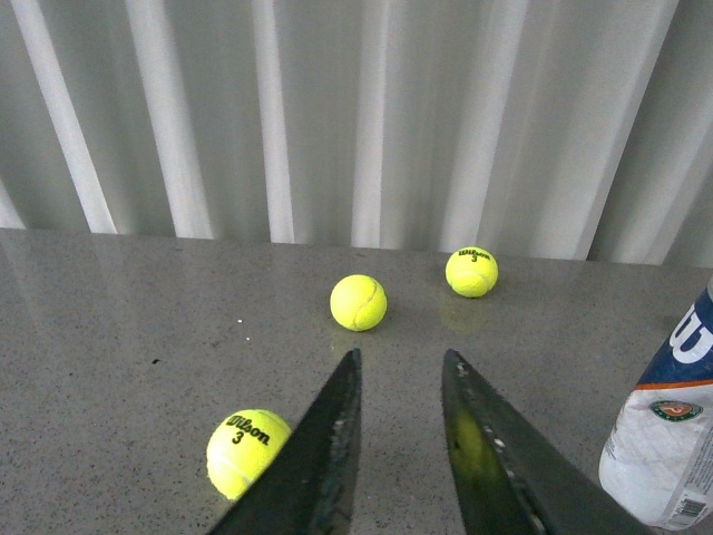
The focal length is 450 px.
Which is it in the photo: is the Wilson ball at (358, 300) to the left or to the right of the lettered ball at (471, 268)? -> left
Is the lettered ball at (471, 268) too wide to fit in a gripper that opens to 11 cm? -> no
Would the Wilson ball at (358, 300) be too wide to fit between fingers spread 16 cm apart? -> no
